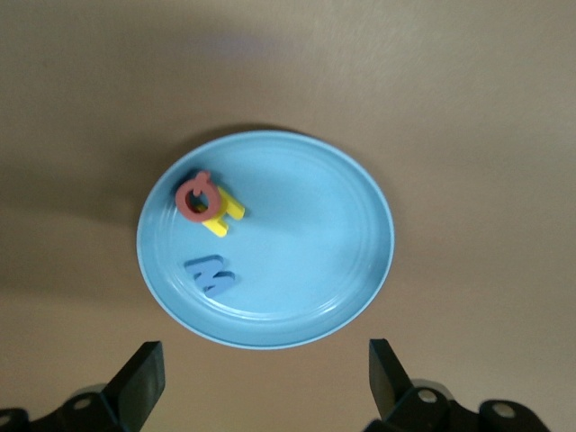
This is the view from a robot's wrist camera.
how wide the blue plate is? Approx. 7.6 in.
